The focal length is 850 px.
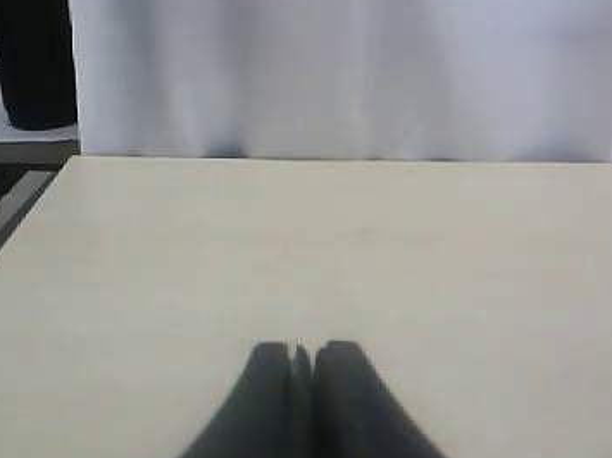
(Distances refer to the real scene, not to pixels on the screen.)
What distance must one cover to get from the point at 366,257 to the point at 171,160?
0.216 meters

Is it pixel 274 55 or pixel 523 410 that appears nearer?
pixel 523 410

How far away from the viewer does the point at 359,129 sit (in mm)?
665

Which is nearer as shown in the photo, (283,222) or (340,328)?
(340,328)

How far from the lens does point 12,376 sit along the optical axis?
1.483ft

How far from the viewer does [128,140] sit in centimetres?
67.8

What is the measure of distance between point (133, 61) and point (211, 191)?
0.377 feet

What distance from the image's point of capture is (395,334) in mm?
477

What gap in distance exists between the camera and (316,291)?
0.517 m

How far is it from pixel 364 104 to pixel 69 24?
227mm

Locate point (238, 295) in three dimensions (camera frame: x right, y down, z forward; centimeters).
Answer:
(-4.1, 4.0, 51.5)

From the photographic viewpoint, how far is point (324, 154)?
0.679 meters

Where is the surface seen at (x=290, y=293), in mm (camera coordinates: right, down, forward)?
(-9, 39, 516)

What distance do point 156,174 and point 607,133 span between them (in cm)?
35.3

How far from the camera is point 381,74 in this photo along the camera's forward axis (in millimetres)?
639

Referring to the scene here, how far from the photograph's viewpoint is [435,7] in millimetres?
610

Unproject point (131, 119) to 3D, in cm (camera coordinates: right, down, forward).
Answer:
(-13.7, -8.6, 66.9)

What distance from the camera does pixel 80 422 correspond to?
419 mm

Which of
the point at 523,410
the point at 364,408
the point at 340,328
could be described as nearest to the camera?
the point at 364,408

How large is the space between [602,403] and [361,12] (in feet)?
1.076

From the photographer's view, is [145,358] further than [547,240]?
No

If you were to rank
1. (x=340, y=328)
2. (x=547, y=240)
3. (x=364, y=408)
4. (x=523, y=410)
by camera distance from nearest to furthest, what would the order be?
1. (x=364, y=408)
2. (x=523, y=410)
3. (x=340, y=328)
4. (x=547, y=240)

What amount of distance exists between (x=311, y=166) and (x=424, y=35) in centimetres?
13.5
